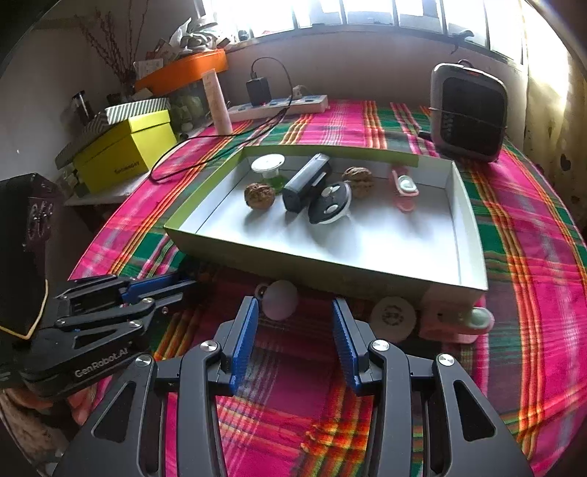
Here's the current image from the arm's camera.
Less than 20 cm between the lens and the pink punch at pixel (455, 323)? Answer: Yes.
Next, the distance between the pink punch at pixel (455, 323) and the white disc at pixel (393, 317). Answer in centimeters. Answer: 4.0 cm.
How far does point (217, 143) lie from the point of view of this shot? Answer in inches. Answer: 15.1 in.
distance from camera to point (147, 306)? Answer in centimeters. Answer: 10.9 cm.
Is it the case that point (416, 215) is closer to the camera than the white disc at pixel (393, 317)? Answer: No.
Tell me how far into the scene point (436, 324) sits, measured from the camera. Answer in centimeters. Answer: 10.4 cm.
